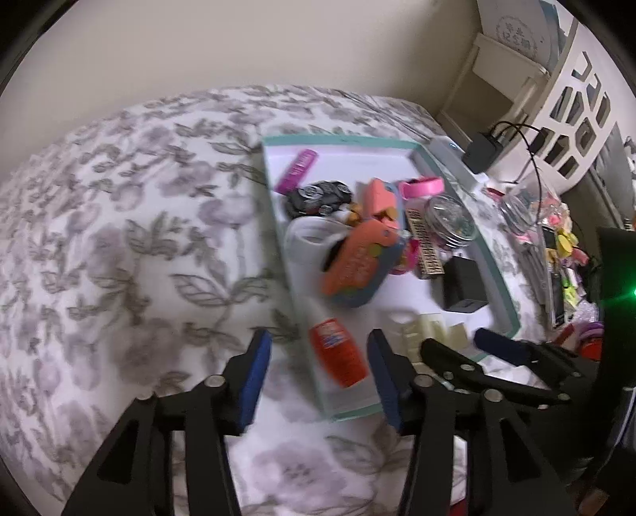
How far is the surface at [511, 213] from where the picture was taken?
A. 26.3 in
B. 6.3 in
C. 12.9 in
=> C.
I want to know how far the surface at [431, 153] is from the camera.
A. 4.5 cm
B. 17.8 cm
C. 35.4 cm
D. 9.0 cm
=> C.
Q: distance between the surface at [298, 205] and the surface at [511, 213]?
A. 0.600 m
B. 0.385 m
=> B.
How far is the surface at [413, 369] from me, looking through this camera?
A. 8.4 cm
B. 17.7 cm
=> A.
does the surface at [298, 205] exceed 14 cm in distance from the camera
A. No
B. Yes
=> B.
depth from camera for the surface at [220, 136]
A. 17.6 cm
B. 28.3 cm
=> B.
